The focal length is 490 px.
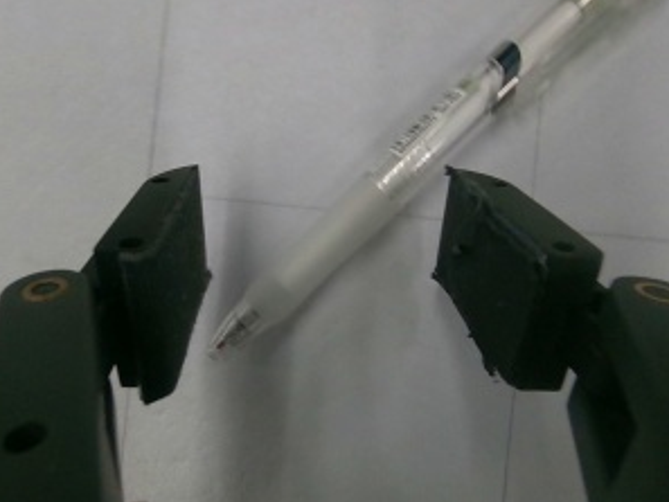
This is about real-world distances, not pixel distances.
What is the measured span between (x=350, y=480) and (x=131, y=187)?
3.55 inches

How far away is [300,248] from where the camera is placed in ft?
0.388

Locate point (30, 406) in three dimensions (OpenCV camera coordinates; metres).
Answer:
(-0.034, 0.017, 0.052)

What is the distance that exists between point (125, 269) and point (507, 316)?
0.062 metres

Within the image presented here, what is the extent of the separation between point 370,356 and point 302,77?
70mm

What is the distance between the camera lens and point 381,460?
119mm

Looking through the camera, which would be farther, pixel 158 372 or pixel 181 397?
pixel 181 397

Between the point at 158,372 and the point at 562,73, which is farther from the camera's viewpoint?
the point at 562,73

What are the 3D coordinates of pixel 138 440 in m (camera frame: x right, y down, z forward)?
(-0.049, 0.048, 0.118)

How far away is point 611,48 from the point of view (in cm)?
12.0

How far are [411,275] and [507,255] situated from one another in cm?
3.7

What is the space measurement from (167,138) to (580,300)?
9.6cm

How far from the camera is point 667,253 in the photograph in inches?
4.73

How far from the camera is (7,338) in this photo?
61 millimetres

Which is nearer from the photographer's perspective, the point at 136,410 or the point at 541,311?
the point at 541,311

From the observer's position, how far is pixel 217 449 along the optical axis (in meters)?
0.119

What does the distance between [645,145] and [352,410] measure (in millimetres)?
93

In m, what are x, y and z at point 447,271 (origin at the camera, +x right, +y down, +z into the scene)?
(0.025, 0.005, 0.111)

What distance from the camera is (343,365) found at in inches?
4.70

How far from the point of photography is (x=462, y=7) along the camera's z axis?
0.394ft

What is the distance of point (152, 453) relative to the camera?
0.389ft
